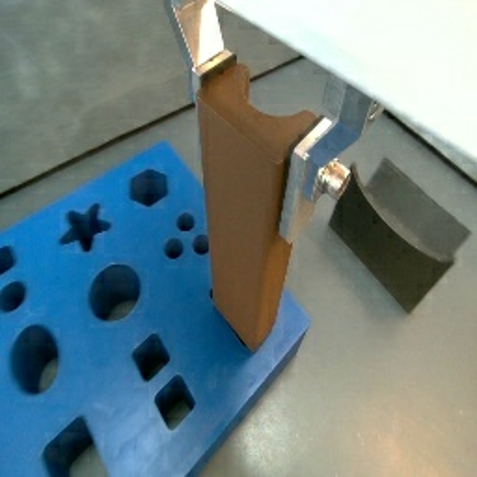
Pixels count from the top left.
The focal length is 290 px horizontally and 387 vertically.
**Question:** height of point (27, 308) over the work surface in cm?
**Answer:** 4.9 centimeters

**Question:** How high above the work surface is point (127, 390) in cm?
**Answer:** 4.9 centimeters

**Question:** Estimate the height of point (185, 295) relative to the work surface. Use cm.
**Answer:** 4.9 centimeters

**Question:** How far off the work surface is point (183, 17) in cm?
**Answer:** 21.3 centimeters

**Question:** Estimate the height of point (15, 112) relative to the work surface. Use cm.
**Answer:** 5.0 centimeters

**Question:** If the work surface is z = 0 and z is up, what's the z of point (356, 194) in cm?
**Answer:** 5.4 centimeters

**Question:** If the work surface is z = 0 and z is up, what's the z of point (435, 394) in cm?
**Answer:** 0.0 centimeters

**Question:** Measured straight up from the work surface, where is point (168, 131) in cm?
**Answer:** 0.0 centimeters

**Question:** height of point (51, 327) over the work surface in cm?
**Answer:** 4.9 centimeters

